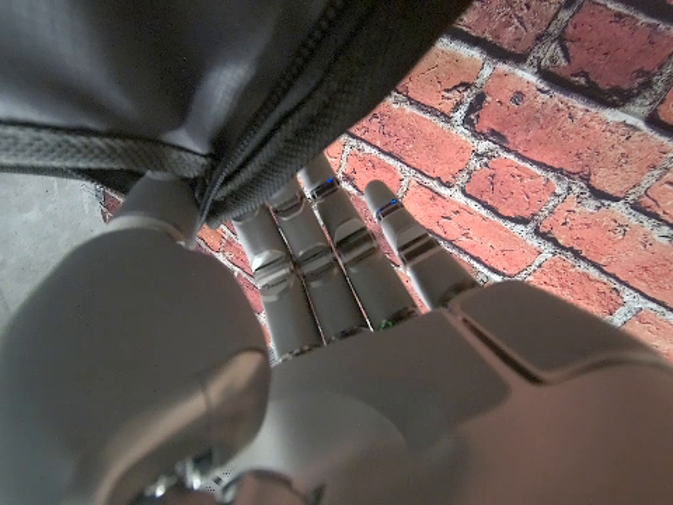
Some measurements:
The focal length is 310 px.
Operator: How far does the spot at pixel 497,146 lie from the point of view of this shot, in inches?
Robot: The distance between the lens and the spot at pixel 497,146 is 15.2in.
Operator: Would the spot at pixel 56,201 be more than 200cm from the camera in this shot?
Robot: no
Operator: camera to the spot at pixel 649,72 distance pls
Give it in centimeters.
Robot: The spot at pixel 649,72 appears at a camera distance of 31.7cm.
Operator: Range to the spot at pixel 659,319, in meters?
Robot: The camera is separated from the spot at pixel 659,319 by 0.397m.
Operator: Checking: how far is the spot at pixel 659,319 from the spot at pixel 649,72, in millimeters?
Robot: The real-world distance between the spot at pixel 659,319 and the spot at pixel 649,72 is approximately 253mm.
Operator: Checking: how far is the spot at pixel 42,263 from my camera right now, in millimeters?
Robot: Looking through the camera, the spot at pixel 42,263 is about 940mm away.
